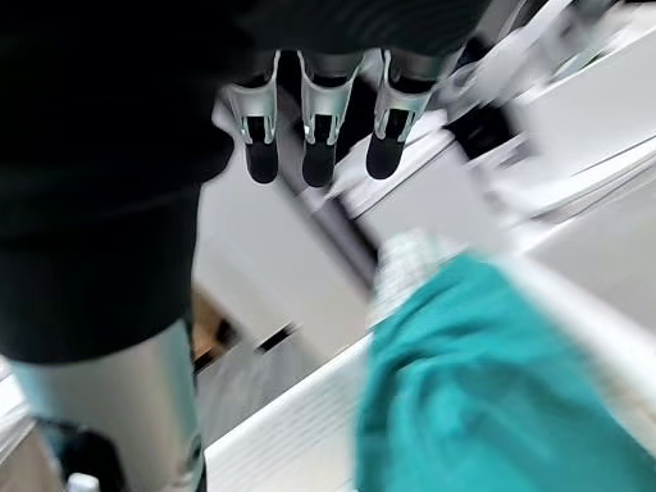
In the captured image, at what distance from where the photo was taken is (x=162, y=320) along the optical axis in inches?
2.50

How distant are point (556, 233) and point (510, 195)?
0.146 meters

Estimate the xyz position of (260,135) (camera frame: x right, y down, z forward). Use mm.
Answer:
(-27, -44, 156)

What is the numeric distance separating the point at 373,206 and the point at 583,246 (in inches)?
14.88

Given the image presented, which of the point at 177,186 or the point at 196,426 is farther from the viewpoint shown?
the point at 196,426

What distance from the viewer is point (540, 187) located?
816 mm

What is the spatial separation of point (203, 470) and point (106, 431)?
3.1 centimetres

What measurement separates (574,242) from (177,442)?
816mm

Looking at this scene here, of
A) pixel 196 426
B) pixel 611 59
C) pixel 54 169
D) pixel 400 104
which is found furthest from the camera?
pixel 611 59

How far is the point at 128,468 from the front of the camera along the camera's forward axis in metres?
0.065

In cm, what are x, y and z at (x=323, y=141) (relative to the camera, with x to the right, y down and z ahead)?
(-0.2, -4.6, 17.3)

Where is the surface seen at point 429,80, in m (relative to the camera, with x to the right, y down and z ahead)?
(0.034, -0.056, 0.138)

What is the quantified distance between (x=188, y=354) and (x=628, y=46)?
0.815 metres

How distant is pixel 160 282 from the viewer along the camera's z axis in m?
0.061

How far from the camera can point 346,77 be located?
5.80 inches

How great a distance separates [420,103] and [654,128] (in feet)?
2.490

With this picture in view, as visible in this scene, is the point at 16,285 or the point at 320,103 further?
the point at 320,103

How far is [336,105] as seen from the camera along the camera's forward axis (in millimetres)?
158

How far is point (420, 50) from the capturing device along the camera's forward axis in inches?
2.64

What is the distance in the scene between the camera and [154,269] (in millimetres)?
59

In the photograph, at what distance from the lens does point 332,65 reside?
0.136 meters

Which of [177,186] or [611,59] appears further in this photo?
[611,59]

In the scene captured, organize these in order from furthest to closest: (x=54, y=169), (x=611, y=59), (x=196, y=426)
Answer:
1. (x=611, y=59)
2. (x=196, y=426)
3. (x=54, y=169)
